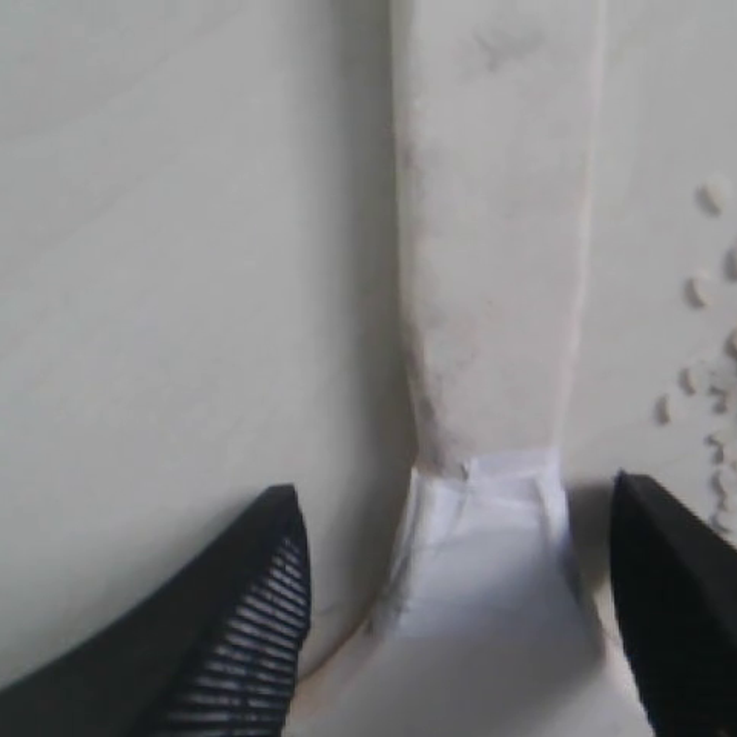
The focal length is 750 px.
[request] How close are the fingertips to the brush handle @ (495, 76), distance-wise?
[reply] 6.9 cm
